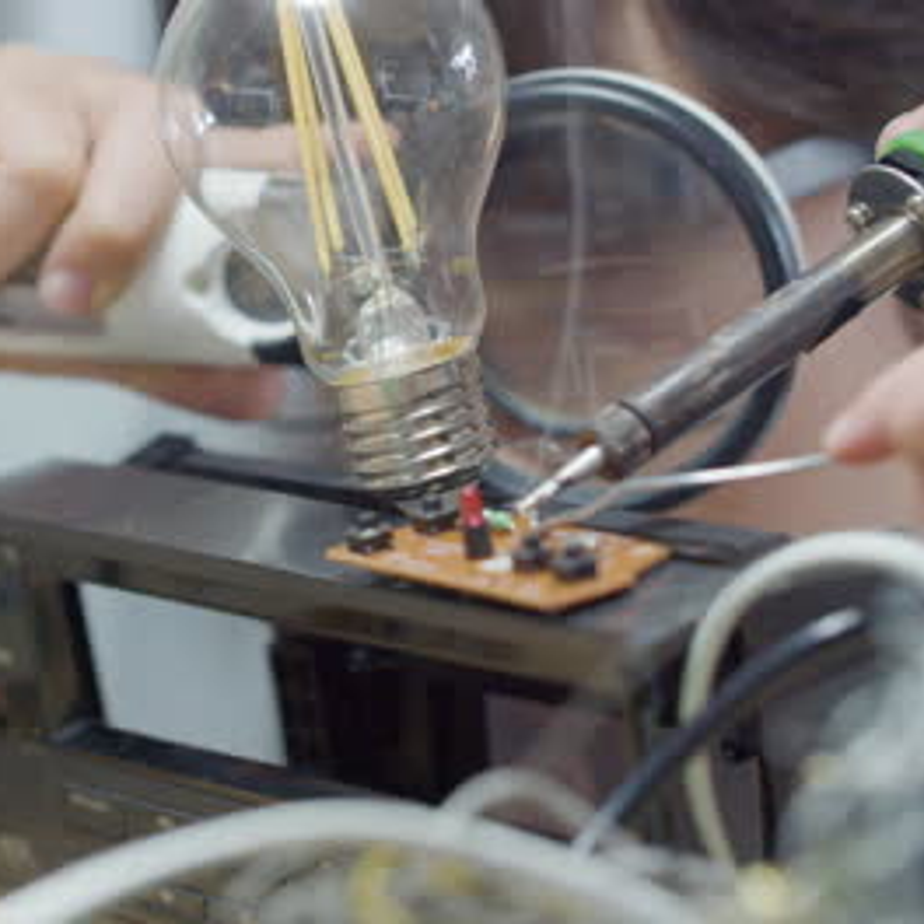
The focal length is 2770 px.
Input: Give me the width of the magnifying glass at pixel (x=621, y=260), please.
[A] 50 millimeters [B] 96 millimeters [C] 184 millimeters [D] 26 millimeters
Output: B
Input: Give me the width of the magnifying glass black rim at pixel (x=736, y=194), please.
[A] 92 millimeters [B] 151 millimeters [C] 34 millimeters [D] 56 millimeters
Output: A
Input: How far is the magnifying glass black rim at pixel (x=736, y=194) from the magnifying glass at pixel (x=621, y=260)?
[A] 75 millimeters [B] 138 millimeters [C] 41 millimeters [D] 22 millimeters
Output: C
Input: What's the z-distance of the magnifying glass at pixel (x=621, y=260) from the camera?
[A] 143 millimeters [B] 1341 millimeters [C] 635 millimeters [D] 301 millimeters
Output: C
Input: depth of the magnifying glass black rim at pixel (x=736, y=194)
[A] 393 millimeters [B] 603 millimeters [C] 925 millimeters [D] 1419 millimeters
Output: B
